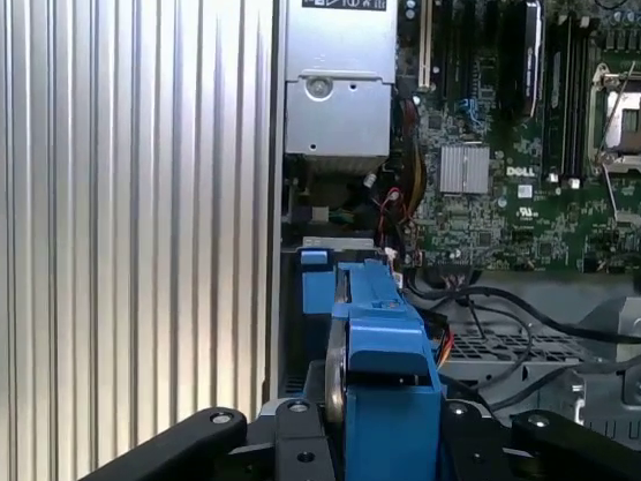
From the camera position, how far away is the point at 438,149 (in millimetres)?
415

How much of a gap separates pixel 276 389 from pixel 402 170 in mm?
191

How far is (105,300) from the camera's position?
451 millimetres

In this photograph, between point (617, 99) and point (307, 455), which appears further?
point (617, 99)

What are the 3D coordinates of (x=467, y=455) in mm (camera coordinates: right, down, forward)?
(31, 46, 96)

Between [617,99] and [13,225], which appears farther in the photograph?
[13,225]

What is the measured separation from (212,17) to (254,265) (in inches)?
9.47

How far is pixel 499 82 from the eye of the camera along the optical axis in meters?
0.41

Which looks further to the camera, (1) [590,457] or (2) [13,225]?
(2) [13,225]

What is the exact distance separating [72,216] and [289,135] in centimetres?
28.6

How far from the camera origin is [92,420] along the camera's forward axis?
0.46m

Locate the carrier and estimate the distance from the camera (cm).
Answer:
(386, 423), 11.1 cm

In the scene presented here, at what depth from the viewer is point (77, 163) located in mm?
444

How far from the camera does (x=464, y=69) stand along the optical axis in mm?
410

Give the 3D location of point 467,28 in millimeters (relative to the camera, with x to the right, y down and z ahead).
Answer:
(133, -192, 407)

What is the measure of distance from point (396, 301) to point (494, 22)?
35.5 cm

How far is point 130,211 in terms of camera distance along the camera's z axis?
447mm

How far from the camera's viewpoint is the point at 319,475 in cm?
8.7
